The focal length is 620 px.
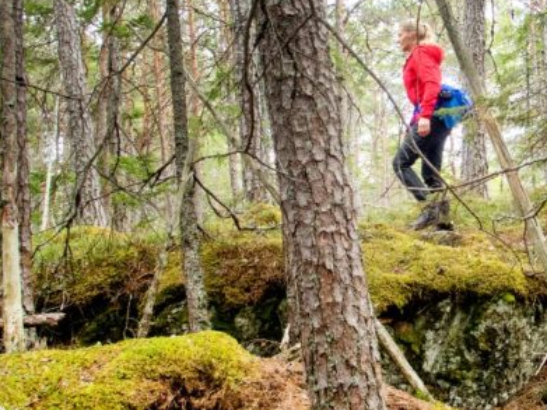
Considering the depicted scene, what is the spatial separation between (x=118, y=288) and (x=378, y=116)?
61.0 feet

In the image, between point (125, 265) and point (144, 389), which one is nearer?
point (144, 389)

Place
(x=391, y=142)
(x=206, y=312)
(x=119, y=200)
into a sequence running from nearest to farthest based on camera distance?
(x=206, y=312) → (x=119, y=200) → (x=391, y=142)

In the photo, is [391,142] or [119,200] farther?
[391,142]

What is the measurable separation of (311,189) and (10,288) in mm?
2218

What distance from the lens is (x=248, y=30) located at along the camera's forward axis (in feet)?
7.04

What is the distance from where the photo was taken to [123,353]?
12.1 ft

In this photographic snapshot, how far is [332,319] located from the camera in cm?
290

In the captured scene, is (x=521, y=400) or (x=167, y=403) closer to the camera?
(x=167, y=403)

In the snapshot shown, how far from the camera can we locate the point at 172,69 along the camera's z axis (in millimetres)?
4356

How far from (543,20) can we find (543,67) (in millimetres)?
1407

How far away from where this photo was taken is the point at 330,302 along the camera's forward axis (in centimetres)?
290

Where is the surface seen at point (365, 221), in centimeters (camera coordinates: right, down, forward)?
(109, 19, 720)

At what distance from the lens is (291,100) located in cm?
297

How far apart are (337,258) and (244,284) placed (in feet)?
7.54

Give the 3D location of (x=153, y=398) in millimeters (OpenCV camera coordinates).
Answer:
(-595, 1002, 3501)

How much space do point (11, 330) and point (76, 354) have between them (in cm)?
73

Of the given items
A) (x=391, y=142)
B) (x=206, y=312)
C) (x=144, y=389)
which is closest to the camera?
(x=144, y=389)

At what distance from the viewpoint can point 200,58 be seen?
15199 mm

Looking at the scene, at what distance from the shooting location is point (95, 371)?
11.6 feet

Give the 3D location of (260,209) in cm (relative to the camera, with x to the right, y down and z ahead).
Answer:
(-9, 4, 681)

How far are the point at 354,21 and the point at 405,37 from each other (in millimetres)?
11797

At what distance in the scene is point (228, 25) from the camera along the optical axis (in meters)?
5.89
